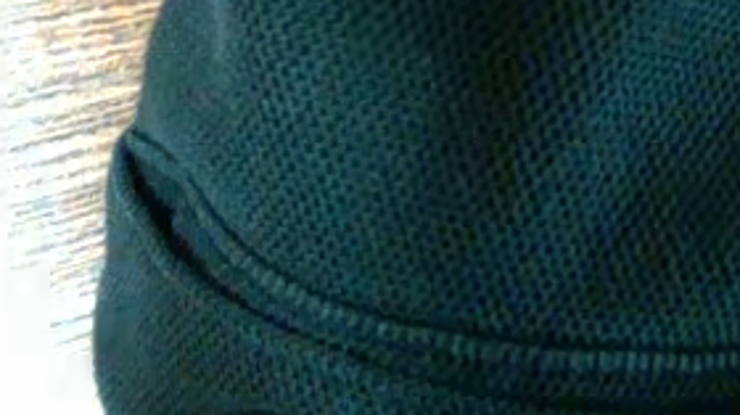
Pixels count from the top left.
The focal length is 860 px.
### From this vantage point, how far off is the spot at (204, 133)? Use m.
It's 0.077 meters away.

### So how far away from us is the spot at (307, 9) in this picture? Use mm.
70 millimeters or so.

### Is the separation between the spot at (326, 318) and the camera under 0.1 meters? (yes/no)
yes

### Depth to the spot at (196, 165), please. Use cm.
Somewhere near 7.8 centimeters.

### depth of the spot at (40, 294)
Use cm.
10.9 centimeters or so.

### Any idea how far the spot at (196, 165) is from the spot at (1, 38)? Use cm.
roughly 3.1 centimeters

